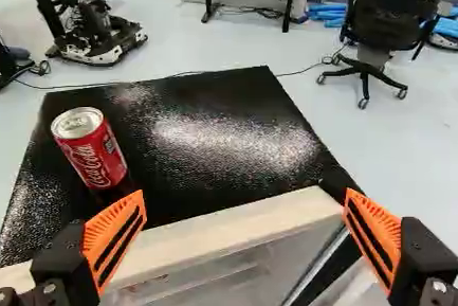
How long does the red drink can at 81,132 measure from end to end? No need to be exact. Approx. 114 mm.
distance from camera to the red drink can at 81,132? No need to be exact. Approx. 293 mm.
